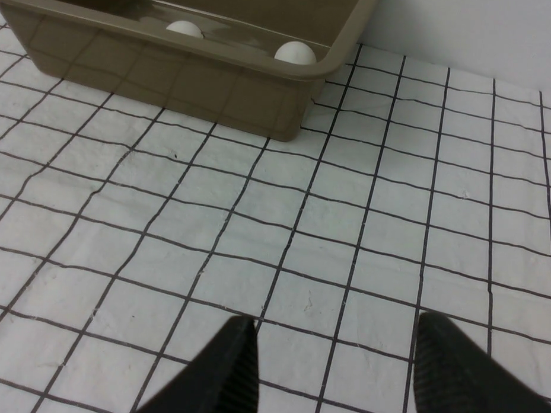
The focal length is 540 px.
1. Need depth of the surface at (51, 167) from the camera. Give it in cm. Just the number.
41.8
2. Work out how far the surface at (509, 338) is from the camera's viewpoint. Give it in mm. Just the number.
332
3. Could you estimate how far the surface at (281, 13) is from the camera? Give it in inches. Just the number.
22.2
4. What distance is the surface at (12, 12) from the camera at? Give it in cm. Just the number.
43.7
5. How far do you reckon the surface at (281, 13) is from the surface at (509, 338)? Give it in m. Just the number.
0.394
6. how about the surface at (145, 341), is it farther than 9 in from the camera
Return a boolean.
True
